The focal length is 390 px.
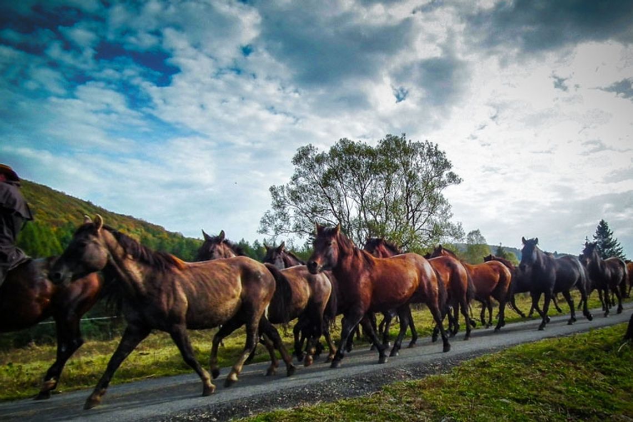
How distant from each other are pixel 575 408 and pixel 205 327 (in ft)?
17.8

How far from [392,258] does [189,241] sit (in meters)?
58.3

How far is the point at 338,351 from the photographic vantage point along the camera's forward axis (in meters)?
7.80

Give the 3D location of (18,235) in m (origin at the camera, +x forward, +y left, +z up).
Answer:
(6.58, 5.09, -0.42)

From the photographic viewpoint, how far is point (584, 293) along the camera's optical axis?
1580 centimetres

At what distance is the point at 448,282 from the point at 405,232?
17.7 metres

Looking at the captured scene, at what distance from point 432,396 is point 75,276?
509 centimetres

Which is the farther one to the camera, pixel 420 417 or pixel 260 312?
pixel 260 312

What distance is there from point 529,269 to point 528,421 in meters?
11.1

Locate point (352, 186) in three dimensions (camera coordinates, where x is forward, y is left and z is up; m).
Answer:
(32.91, -3.10, 2.06)

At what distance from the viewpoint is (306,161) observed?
3362 centimetres

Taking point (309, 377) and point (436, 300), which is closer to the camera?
point (309, 377)

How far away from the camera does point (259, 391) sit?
18.8 ft

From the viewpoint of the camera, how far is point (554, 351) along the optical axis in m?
7.66

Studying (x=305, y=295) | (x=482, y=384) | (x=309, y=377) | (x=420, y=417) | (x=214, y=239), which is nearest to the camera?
(x=420, y=417)

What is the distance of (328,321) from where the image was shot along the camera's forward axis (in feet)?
31.9

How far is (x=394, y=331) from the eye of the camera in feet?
47.1

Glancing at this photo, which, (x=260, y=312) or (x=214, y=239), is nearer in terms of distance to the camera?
(x=260, y=312)

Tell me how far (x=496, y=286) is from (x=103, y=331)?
18891 millimetres

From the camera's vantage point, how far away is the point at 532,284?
47.9ft

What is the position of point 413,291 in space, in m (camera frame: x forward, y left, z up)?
(9.27, -2.33, -1.94)

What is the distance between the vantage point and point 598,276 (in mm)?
18766

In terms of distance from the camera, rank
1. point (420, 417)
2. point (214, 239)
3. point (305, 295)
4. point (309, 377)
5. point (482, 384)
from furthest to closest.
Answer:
point (214, 239) → point (305, 295) → point (309, 377) → point (482, 384) → point (420, 417)
